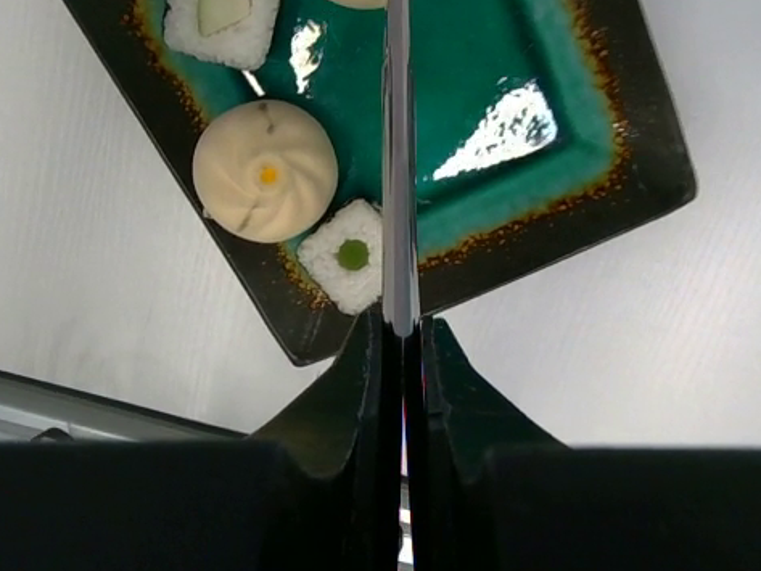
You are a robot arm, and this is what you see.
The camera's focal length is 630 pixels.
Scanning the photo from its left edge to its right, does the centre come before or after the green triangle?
after

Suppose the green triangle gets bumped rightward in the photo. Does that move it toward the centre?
yes

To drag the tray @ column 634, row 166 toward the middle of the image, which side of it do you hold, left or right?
left

